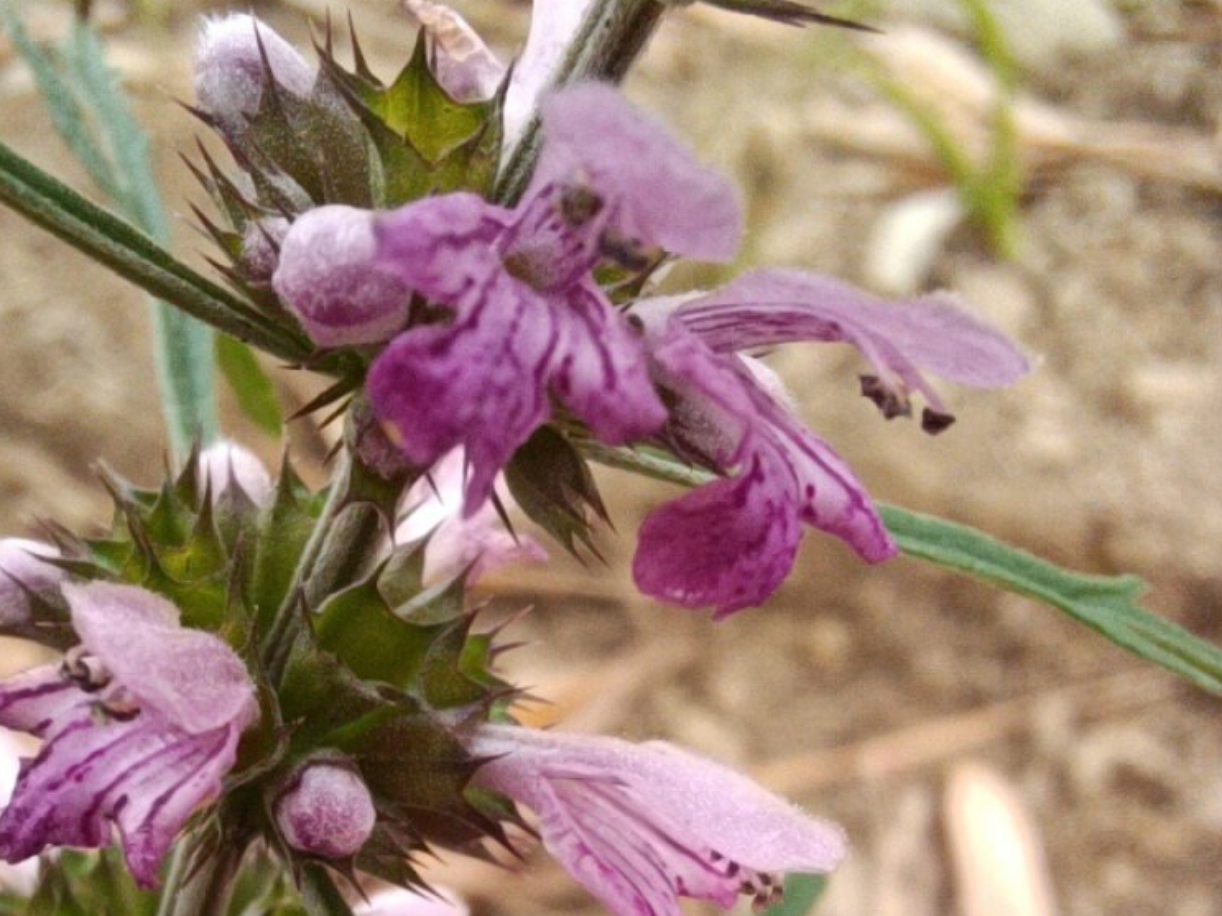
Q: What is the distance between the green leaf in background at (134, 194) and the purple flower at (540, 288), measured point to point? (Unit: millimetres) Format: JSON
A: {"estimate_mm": 62}
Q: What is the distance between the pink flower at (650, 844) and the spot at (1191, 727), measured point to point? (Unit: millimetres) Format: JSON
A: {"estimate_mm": 238}
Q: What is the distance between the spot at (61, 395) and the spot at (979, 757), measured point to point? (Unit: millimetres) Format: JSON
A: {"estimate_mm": 140}
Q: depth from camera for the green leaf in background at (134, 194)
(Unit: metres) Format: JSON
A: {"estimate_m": 0.191}
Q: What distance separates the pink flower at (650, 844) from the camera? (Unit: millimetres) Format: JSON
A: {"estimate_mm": 157}
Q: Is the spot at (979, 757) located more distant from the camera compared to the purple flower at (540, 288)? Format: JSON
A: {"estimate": true}
